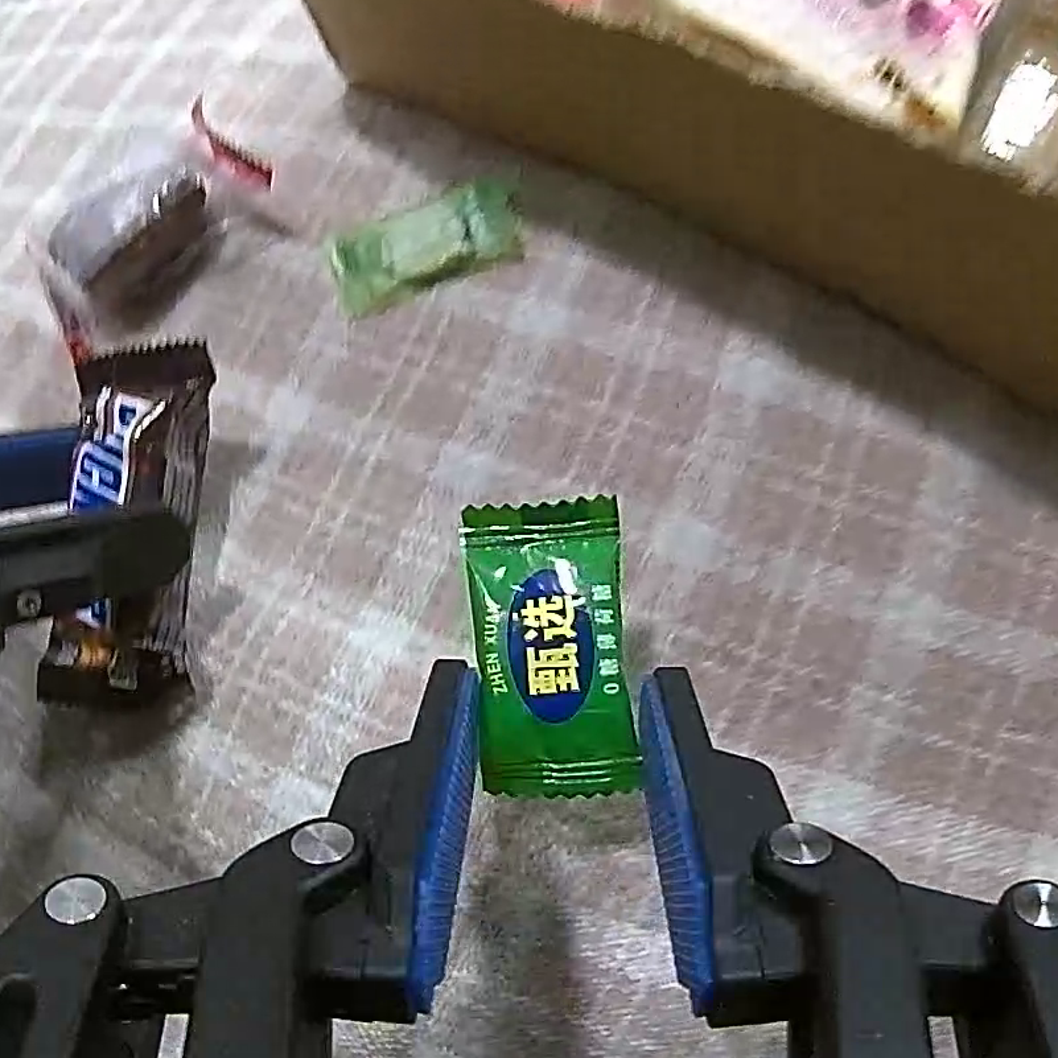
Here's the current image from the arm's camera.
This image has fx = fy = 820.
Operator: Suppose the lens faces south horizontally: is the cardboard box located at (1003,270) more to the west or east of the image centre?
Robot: West.
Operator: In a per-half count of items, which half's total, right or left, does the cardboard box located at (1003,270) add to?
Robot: Right.
